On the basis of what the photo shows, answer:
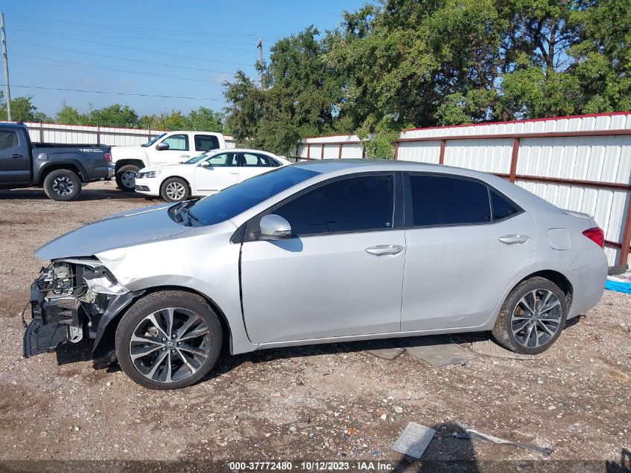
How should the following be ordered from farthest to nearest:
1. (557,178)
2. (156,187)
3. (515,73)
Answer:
(515,73), (156,187), (557,178)

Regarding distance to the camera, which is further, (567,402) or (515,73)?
(515,73)

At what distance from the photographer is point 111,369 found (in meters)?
3.99

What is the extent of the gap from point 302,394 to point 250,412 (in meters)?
0.44

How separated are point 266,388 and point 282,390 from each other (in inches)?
4.8

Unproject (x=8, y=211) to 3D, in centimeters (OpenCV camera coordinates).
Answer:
(-691, -57, 1159)

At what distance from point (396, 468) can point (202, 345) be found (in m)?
1.59

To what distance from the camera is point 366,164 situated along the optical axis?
4.36 metres

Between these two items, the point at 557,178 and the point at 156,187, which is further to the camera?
the point at 156,187

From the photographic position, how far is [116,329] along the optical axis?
3.62 metres

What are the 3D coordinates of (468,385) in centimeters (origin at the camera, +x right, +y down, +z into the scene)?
(120, 116, 403)

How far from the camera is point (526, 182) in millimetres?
10198

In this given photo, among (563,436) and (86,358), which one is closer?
(563,436)

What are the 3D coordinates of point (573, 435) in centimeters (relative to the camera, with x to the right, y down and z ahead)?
(170, 131, 339)

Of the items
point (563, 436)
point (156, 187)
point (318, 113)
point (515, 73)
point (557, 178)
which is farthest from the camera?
point (318, 113)

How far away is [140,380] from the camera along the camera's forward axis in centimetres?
364

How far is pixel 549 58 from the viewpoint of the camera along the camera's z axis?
66.6ft

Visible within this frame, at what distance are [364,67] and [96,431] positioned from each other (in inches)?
702

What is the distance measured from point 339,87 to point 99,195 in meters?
18.2

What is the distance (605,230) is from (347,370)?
20.5 feet

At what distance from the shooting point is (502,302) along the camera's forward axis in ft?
14.6

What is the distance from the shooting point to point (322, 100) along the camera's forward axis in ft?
96.3

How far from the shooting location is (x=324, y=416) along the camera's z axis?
350cm
